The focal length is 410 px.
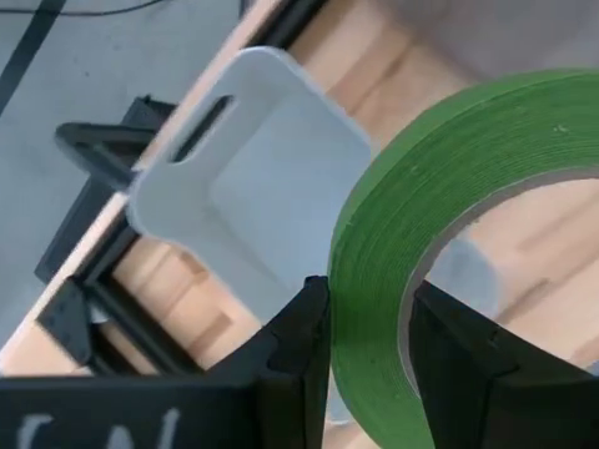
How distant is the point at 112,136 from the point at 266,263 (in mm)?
168

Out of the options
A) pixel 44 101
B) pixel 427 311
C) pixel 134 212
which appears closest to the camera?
pixel 427 311

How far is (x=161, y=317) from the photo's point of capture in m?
0.365

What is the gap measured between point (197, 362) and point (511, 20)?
354mm

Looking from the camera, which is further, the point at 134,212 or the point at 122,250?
the point at 122,250

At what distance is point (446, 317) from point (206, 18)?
1.310m

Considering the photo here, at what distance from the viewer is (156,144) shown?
0.329 meters

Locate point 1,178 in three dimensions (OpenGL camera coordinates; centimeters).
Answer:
(-106.2, 16.3, -153.5)

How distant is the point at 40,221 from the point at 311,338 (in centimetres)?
171.3

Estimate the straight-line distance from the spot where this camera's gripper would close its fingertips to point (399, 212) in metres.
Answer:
0.030

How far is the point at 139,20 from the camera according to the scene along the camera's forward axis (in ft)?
4.132

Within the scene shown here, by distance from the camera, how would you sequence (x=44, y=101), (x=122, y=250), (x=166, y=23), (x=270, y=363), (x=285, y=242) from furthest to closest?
(x=44, y=101) > (x=166, y=23) > (x=122, y=250) > (x=285, y=242) > (x=270, y=363)

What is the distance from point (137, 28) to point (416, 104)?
1254 mm

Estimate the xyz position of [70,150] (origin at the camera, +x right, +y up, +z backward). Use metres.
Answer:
(-0.164, 0.054, -0.306)

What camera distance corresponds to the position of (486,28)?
9.86 inches

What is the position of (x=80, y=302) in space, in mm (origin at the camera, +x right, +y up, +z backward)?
(-186, -67, -360)

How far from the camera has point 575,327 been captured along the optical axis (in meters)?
0.261

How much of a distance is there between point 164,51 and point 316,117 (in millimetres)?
1141

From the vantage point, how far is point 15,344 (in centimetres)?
41.5

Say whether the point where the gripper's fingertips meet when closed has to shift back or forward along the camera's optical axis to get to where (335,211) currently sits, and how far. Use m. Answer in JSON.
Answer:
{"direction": "forward", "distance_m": 0.185}

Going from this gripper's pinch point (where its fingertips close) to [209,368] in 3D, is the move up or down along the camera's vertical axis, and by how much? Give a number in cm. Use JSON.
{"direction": "down", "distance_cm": 10.6}

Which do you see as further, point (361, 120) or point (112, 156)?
point (112, 156)

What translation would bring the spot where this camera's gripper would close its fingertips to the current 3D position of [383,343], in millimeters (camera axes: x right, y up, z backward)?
(1, -9, 11)

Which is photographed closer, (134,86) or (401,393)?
(401,393)

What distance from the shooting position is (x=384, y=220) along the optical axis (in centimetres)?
8.9

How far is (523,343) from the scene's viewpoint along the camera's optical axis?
0.066 m

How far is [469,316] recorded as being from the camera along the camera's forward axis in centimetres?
7.8
